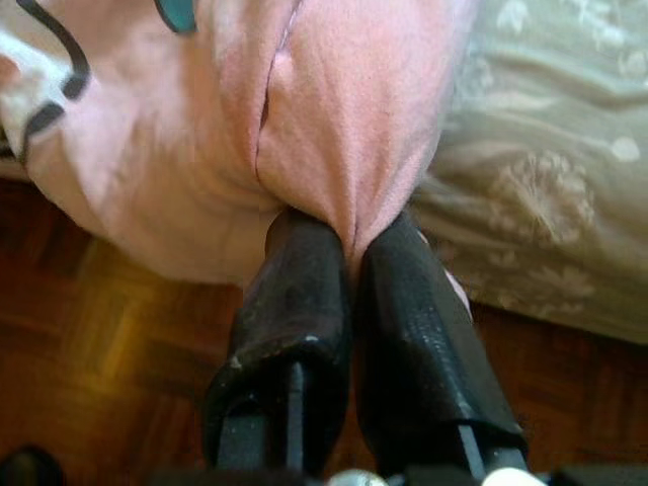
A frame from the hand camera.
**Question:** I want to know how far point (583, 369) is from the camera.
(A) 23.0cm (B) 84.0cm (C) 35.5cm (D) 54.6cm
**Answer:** B

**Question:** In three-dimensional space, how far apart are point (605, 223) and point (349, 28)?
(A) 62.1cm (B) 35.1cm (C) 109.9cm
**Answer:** B

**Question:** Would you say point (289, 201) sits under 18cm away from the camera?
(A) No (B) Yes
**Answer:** B

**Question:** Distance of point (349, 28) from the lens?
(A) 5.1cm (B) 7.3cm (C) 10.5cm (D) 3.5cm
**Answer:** B

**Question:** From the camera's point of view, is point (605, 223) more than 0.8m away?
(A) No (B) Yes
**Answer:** A

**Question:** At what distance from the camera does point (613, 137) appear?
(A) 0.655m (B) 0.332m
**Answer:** B

